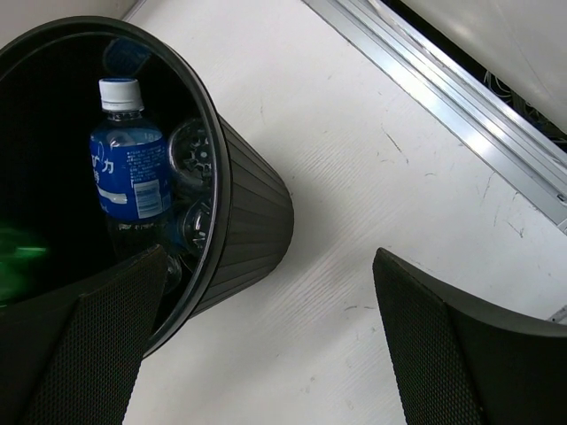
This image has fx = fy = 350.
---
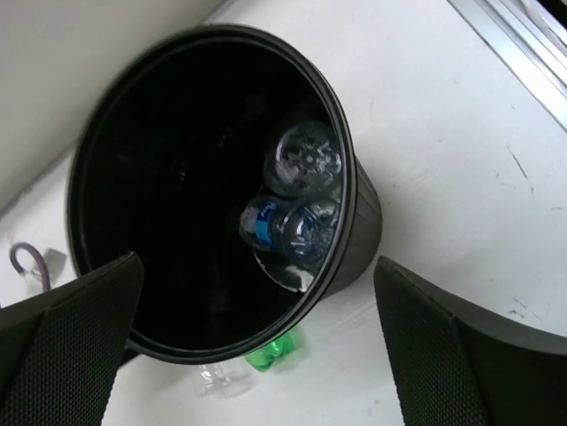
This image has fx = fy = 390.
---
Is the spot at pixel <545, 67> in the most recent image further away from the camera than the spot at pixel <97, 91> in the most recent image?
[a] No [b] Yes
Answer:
[a] No
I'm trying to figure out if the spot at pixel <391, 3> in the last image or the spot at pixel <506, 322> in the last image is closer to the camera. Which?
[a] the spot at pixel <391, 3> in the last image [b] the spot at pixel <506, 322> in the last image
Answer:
[b] the spot at pixel <506, 322> in the last image
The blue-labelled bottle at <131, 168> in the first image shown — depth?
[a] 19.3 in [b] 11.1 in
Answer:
[b] 11.1 in
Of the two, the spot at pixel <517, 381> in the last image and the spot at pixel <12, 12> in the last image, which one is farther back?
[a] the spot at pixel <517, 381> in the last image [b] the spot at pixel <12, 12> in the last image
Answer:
[b] the spot at pixel <12, 12> in the last image
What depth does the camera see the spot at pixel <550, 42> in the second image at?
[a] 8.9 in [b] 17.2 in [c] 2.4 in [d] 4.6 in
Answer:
[b] 17.2 in
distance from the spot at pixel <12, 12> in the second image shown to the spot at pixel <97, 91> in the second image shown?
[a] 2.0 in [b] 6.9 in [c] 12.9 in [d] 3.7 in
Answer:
[b] 6.9 in
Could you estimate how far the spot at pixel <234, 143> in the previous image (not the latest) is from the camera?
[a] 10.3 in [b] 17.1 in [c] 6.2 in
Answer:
[a] 10.3 in
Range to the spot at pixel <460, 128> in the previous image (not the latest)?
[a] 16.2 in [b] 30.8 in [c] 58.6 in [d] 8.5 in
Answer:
[a] 16.2 in
